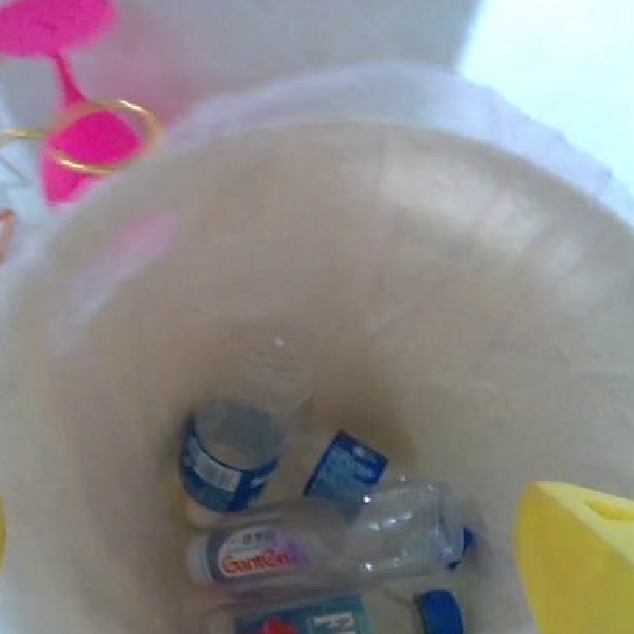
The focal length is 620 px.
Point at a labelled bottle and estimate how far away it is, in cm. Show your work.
Pixel: (302, 542)
Endpoints: (187, 566), (460, 520)
Span in the image = sqrt((460 - 187)^2 + (566 - 520)^2) = 277 px
True span: about 18.1 cm
Distance from the camera = focal length * true span / span in the image = 620 * 18.1 / 277 = 40.5 cm
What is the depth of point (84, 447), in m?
0.29
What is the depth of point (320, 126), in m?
0.29
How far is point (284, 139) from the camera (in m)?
0.29
